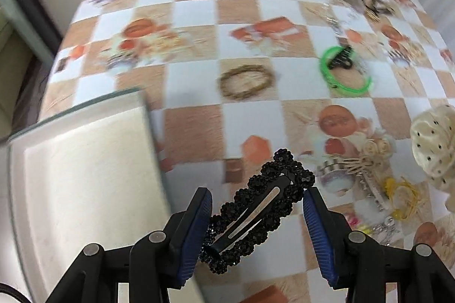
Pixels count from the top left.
please estimate depth for the black hair clip @ (224, 245)
Give it in millimeters.
107 millimeters
Estimate the camera's range to the cream scrunchie. Give it in millimeters.
129 millimeters
Determine whether the black hair clip @ (224, 245) is narrower than 64 millimeters. Reply YES or NO.
YES
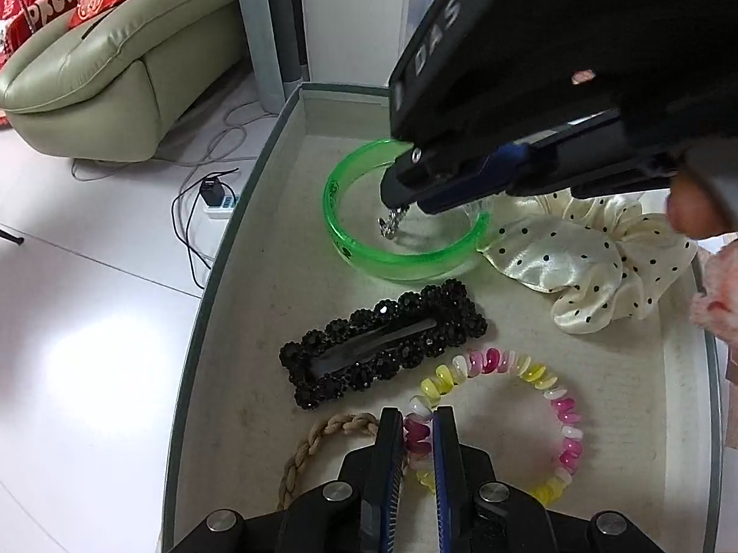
please estimate depth for the cream scrunchie
Give it in millimeters.
136 millimeters
Estimate the camera's range to the black hair clip. Give it in millimeters.
142 millimeters
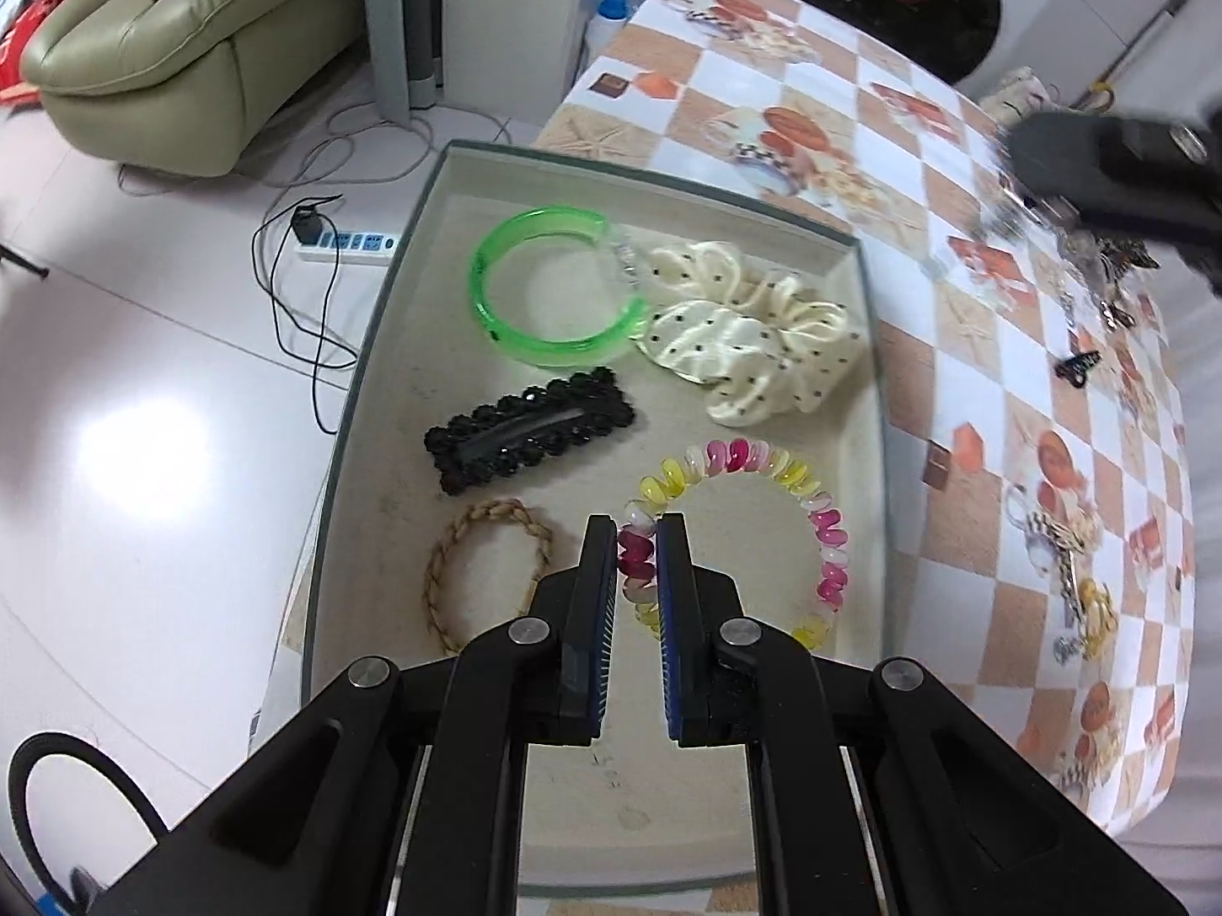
please estimate depth for the pale tray
Give it in millimeters.
154 millimeters
Estimate the camera's range to the black hair clip @ (485, 446). Give it in millimeters.
186 millimeters
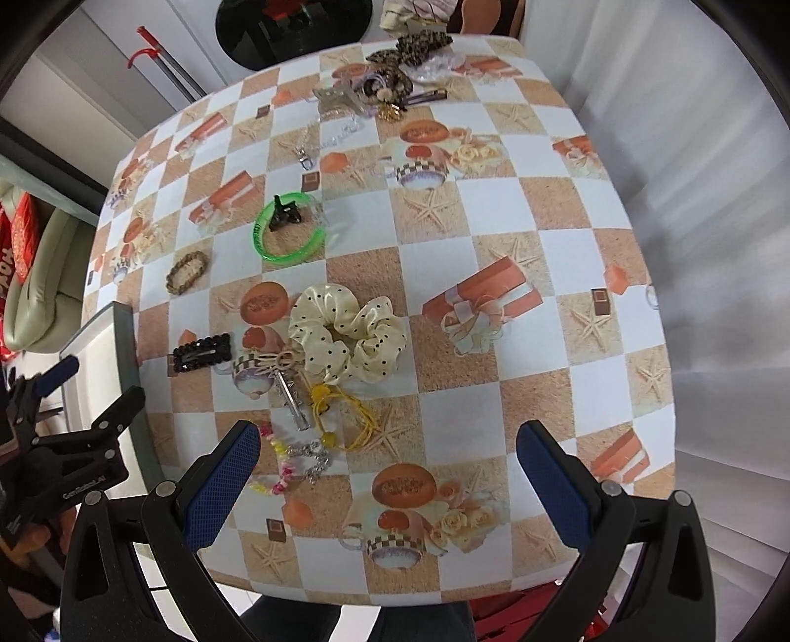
please estimate depth for the black hair clip @ (210, 350)
Give it in millimeters.
265 millimeters
Estimate the camera's range to the cream scrunchie. Give it in millimeters.
212 millimeters
